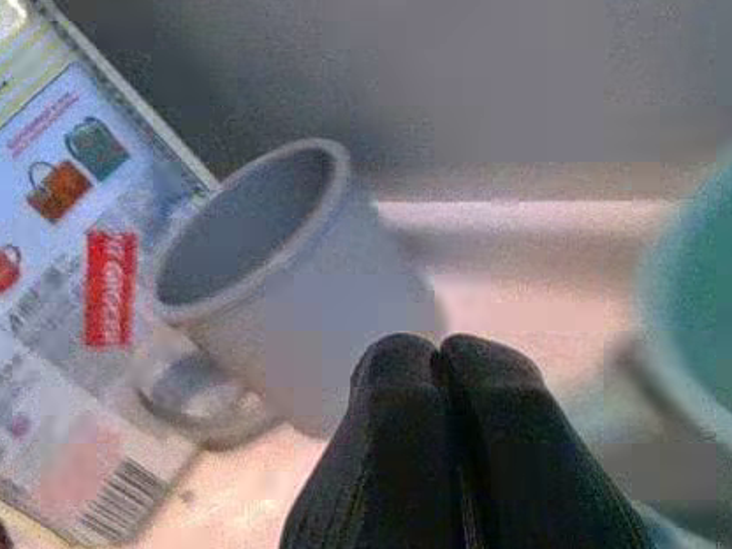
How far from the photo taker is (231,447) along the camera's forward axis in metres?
0.300

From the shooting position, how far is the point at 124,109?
263 millimetres

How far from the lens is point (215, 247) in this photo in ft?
0.907

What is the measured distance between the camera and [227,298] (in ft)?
0.727

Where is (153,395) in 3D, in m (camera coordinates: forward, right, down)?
(0.283, -0.084, 0.048)

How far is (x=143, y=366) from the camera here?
0.279m

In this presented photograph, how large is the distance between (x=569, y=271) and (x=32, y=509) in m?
0.216

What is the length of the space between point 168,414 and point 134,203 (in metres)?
0.086

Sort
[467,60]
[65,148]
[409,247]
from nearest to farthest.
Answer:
[467,60]
[65,148]
[409,247]

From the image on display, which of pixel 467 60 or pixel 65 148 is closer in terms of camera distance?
pixel 467 60

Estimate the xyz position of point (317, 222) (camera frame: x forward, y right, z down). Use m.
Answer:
(0.224, -0.015, -0.016)

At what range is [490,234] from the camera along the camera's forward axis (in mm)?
264

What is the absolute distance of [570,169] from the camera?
22.5 cm

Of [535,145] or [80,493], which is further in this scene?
[80,493]

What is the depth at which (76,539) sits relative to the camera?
280 mm

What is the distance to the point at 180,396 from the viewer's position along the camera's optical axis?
29.1cm

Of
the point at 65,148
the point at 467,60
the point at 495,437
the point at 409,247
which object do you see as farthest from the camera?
the point at 409,247

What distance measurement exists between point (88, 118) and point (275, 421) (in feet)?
0.447

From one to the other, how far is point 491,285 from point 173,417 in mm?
138

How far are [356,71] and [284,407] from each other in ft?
0.403

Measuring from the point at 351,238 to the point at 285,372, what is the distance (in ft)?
0.170

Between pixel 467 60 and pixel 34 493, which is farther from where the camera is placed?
pixel 34 493

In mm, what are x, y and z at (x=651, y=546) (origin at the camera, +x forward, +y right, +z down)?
(67, 27, 26)
